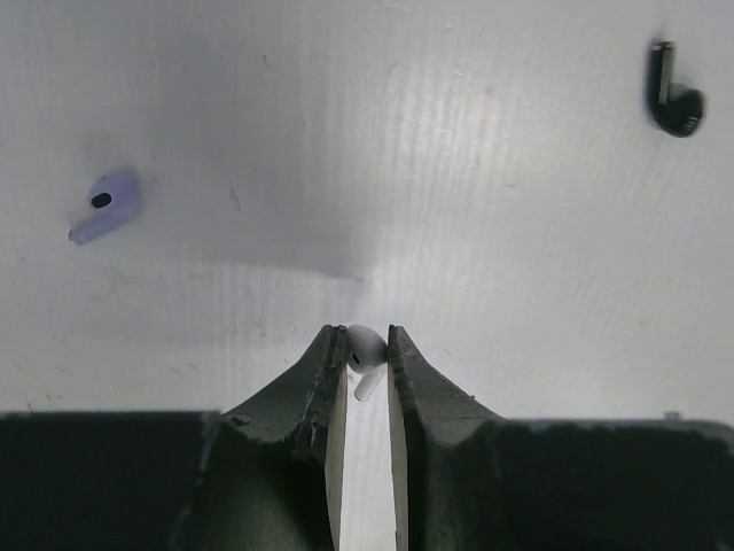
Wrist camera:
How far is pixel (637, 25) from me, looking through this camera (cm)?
roughly 14.3 cm
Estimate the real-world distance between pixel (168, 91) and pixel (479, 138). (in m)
roughly 0.101 m
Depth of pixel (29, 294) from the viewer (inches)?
roughly 6.3 in
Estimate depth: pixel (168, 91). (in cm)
roughly 13.6 cm
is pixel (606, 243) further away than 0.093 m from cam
yes
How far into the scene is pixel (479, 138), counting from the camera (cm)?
roughly 15.4 cm
